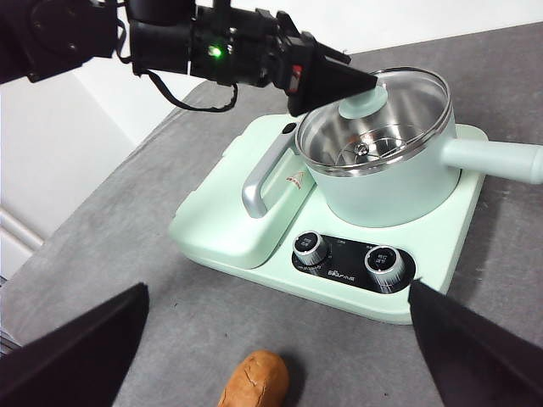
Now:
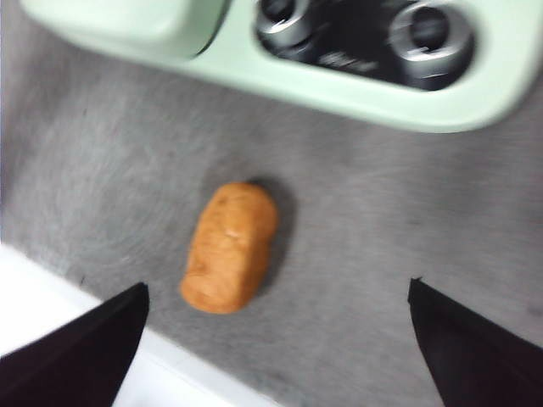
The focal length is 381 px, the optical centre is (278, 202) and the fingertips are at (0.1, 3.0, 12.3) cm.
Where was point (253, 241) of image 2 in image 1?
[267, 389]
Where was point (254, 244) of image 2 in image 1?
[267, 392]
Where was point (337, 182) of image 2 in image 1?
[334, 361]
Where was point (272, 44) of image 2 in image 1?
[301, 263]
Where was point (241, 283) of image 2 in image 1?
out of view
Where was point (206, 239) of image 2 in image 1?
[235, 383]
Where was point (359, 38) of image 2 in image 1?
[349, 263]
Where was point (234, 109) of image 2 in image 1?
[275, 306]
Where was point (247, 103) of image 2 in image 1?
[283, 302]
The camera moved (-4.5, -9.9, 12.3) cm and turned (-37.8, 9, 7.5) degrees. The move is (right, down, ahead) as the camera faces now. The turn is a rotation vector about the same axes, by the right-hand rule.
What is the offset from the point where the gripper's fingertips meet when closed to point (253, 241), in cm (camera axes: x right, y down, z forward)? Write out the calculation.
Match in image 1: (267, 389)
Lens distortion: small
With the camera's turn undone = (267, 389) rotated by (37.8, -9, -7.5) degrees = (215, 128)
Shift in y = 128 − 241 = -113 px
Pixels from centre = 128 − 202 = -74 px
Depth = (focal length × move down − pixels from centre × move ahead) / shift = (381 × (-9.9) − (-74) × 12.3) / (-113) = (-3771.9 − (-910.2)) / (-113) = -2861.7 / (-113) = 25.3 cm
Right of the camera = (x − centre x) × depth / focal length = (253 − 278) × 25.3 / 381 = -1.7 cm
Down from the camera = (y − centre y) × depth / focal length = (241 − 202) × 25.3 / 381 = 2.6 cm
From the fingertips = (right, down, depth) − fingertips = (-1.7, 2.6, 25.3) − (0.1, 3.0, 12.3) = (-1.8, -0.4, 13.0) cm
Is that point where the fingertips would close? no
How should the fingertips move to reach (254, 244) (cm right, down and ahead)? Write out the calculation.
Match in image 1: (267, 392)
Lens distortion: small
With the camera's turn undone = (267, 392) rotated by (37.8, -9, -7.5) degrees = (215, 131)
Shift in y = 131 − 244 = -113 px
Pixels from centre = 131 − 202 = -71 px
Depth = (focal length × move down − pixels from centre × move ahead) / shift = (381 × (-9.9) − (-71) × 12.3) / (-113) = (-3771.9 − (-873.3)) / (-113) = -2898.6 / (-113) = 25.7 cm
Right of the camera = (x − centre x) × depth / focal length = (254 − 278) × 25.7 / 381 = -1.6 cm
Down from the camera = (y − centre y) × depth / focal length = (244 − 202) × 25.7 / 381 = 2.8 cm
From the fingertips = (right, down, depth) − fingertips = (-1.6, 2.8, 25.7) − (0.1, 3.0, 12.3) = (-1.7, -0.2, 13.4) cm
Is that point where the fingertips would close? no
